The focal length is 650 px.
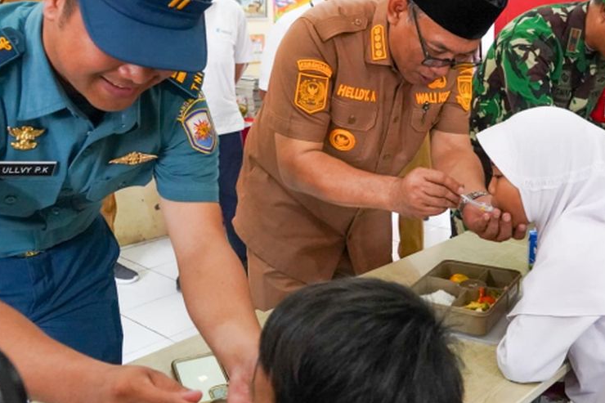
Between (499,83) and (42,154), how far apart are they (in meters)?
1.73

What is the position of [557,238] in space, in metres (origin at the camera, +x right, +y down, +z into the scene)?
(0.62, 0.09, 1.54)

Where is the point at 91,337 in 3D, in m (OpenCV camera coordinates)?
(-0.49, 0.31, 1.60)

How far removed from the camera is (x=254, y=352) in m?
1.25

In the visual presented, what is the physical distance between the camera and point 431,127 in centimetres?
216

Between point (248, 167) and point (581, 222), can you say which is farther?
point (248, 167)

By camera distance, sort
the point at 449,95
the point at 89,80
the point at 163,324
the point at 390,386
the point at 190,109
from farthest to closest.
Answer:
the point at 163,324
the point at 449,95
the point at 190,109
the point at 89,80
the point at 390,386

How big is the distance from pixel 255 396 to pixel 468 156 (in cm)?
131

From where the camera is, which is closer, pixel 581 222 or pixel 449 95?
pixel 581 222

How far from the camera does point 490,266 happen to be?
74.1 inches

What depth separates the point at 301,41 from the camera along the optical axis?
185 cm

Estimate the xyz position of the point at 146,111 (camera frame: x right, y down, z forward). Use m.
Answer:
(-0.31, -0.18, 1.34)

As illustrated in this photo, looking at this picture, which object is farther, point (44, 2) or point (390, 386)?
point (44, 2)

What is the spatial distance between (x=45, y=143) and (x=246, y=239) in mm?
980

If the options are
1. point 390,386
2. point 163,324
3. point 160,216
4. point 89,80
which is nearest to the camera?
point 390,386

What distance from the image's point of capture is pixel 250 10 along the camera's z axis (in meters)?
4.91

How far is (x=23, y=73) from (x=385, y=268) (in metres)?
1.16

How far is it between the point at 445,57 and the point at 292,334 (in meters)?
1.03

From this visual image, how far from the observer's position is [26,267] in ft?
4.63

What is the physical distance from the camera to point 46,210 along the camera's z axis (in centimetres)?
138

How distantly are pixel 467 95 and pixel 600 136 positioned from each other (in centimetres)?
57

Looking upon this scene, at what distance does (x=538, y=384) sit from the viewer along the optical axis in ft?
4.56

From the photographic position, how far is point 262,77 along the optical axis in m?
3.99
